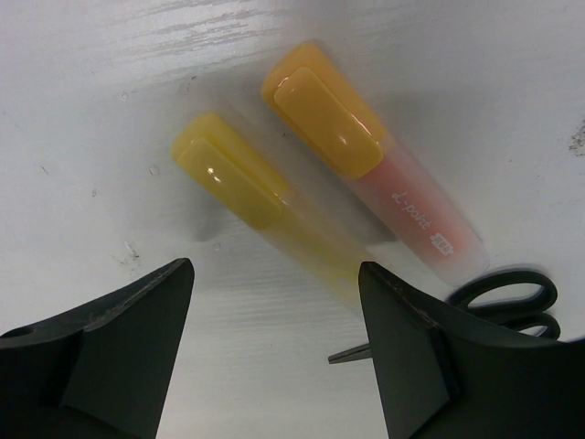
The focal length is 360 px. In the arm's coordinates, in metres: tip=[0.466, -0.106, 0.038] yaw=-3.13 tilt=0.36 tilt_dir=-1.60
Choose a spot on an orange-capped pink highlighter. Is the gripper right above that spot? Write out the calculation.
Orange-capped pink highlighter: at (305, 89)
Going straight down, the gripper lands at: (276, 247)
Gap right in the image: about 0.010 m
Gap up in the image: about 0.071 m
Image right, in the arm's axes = (cos(yaw), sin(yaw)) = (cos(-3.13), sin(-3.13)) = (-1.000, -0.012)
Image up, in the arm's axes = (-sin(yaw), cos(yaw)) = (0.012, -1.000)
Move = gap right * image right + gap up * image up = 0.010 * (-1.000, -0.012) + 0.071 * (0.012, -1.000) = (-0.009, -0.071) m
Goal = tip + move = (0.466, -0.106) + (-0.009, -0.071) = (0.457, -0.177) m
Length of the move = sqrt((-0.009)^2 + (-0.071)^2) = 0.072 m
Lined up (within 0.02 m)? 0.072 >= 0.02, so no
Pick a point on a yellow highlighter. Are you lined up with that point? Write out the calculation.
Yellow highlighter: at (210, 150)
Going straight down, the gripper lands at: (276, 247)
Gap right in the image: about -0.021 m
Gap up in the image: about 0.050 m
Image right, in the arm's axes = (cos(yaw), sin(yaw)) = (cos(-3.13), sin(-3.13)) = (-1.000, -0.012)
Image up, in the arm's axes = (-sin(yaw), cos(yaw)) = (0.012, -1.000)
Move = gap right * image right + gap up * image up = -0.021 * (-1.000, -0.012) + 0.050 * (0.012, -1.000) = (0.022, -0.050) m
Goal = tip + move = (0.466, -0.106) + (0.022, -0.050) = (0.488, -0.156) m
Length of the move = sqrt(0.022^2 + (-0.050)^2) = 0.055 m
Lined up (within 0.02 m)? 0.055 >= 0.02, so no
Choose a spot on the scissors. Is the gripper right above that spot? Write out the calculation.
Scissors: at (518, 315)
Going straight down, the gripper lands at: (276, 247)
Gap right in the image: about 0.119 m
Gap up in the image: about -0.035 m
Image right, in the arm's axes = (cos(yaw), sin(yaw)) = (cos(-3.13), sin(-3.13)) = (-1.000, -0.012)
Image up, in the arm's axes = (-sin(yaw), cos(yaw)) = (0.012, -1.000)
Move = gap right * image right + gap up * image up = 0.119 * (-1.000, -0.012) + (-0.035) * (0.012, -1.000) = (-0.119, 0.034) m
Goal = tip + move = (0.466, -0.106) + (-0.119, 0.034) = (0.347, -0.072) m
Length of the move = sqrt((-0.119)^2 + 0.034^2) = 0.124 m
Lined up (within 0.02 m)? 0.124 >= 0.02, so no
